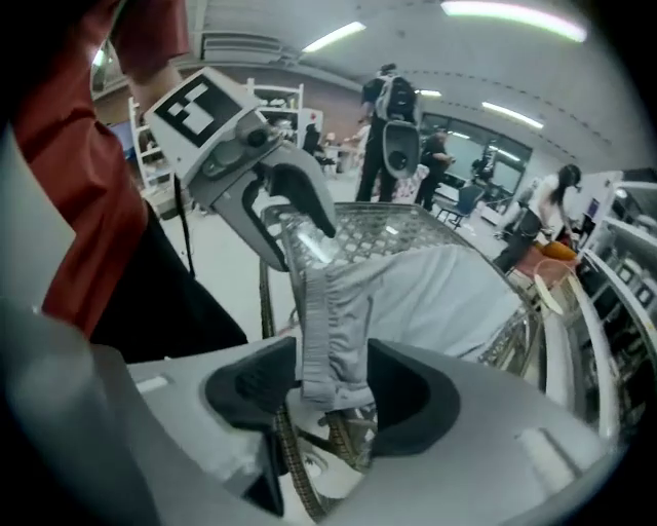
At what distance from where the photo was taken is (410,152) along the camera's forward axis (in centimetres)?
90.6

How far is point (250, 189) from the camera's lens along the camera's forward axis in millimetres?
137

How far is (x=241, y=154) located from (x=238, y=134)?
2.0 cm

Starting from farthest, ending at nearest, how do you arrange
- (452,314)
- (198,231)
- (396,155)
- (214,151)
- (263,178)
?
(198,231) → (396,155) → (452,314) → (263,178) → (214,151)

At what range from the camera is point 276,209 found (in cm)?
44.3

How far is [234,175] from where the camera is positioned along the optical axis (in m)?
0.119

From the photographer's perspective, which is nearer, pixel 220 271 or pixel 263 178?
pixel 263 178

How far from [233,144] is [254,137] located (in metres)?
0.020

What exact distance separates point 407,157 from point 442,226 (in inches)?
30.13

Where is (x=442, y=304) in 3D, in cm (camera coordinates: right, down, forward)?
(21.0, 8.1, 24.0)

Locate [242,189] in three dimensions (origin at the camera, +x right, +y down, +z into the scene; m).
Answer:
(-0.080, -0.067, 0.126)

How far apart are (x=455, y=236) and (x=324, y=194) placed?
557 millimetres

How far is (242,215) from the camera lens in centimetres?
12.8

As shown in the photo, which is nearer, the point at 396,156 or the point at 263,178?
the point at 263,178

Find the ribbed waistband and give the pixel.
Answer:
[322,308]

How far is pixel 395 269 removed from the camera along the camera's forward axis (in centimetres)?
28.1

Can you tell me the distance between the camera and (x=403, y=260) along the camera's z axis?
0.982 ft

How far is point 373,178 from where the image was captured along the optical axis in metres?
1.277
